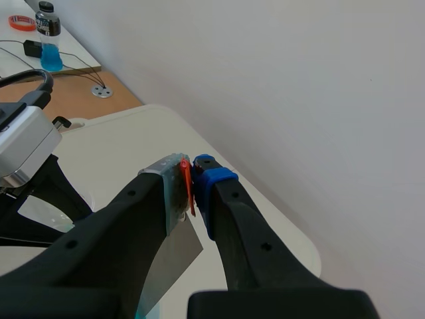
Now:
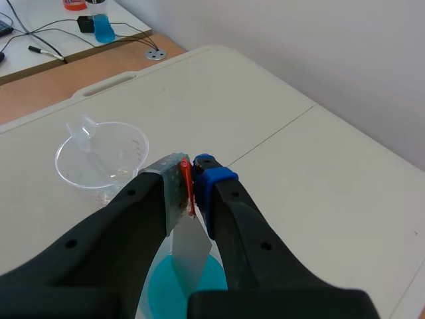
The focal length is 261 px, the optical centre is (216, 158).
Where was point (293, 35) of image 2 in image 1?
[225, 106]
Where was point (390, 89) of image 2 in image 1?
[290, 162]
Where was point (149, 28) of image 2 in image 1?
[98, 64]
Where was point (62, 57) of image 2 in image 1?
[1, 78]
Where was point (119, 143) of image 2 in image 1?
hidden
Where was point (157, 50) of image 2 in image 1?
[104, 87]
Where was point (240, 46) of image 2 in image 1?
[182, 102]
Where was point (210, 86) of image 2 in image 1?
[151, 142]
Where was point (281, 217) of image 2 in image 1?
[196, 263]
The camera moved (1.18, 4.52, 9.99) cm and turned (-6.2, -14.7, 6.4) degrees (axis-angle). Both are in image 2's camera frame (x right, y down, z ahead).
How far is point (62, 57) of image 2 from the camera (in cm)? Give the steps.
Match in image 1: (1, 78)
Lens distortion: small
Corrected for the turn = (1, 78) rotated by (6.2, 14.7, -6.4) degrees = (83, 80)
Shift in y = 80 - 57 = 23 px
Pixels from centre = 80 - 158 = -78 px
Depth = (focal length × move down - pixels from centre × move ahead) / shift = (261 × 4.52 - (-78) × 9.99) / 23 = (1179.72 - (-779.22)) / 23 = 1958.94 / 23 = 85.2 cm
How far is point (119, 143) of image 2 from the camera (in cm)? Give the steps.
Match in image 1: hidden, so can't triangulate
Depth ≈ 31.7 cm
